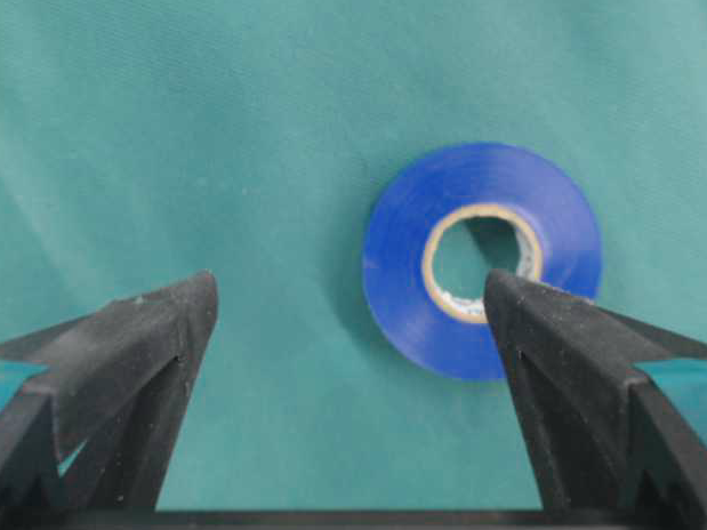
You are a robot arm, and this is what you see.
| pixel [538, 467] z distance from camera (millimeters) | 134 |
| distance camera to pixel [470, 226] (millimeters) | 240 |
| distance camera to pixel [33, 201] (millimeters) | 242 |
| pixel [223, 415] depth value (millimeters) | 253 |
